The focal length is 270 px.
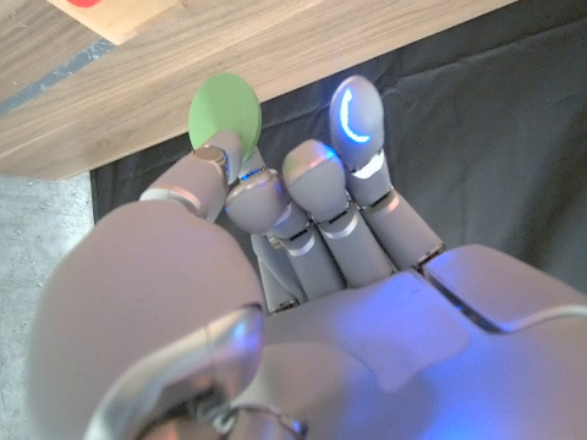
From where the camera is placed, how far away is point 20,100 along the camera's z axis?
1.296ft

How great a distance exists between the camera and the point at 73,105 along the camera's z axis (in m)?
0.432

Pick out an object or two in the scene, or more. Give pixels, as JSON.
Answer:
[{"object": "flat green round coin", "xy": [224, 111]}]

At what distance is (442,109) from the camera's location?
18.13 inches

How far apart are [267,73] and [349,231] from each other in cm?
44.2

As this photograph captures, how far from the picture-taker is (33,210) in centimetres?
64.9

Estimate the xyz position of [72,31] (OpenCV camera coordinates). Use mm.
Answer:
(-247, -194, 311)

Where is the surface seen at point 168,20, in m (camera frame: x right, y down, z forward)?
(-0.146, -0.214, 0.324)

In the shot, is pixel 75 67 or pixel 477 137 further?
pixel 477 137

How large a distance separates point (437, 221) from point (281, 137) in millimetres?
320

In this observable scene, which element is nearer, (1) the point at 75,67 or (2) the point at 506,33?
(1) the point at 75,67

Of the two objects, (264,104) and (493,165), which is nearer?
(493,165)

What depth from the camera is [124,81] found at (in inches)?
15.96

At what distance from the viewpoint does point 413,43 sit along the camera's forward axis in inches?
18.64

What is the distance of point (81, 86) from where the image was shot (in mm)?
396

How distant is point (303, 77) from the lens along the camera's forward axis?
501 millimetres

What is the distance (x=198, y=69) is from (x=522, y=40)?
501 millimetres

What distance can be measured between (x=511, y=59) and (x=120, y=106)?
636 millimetres
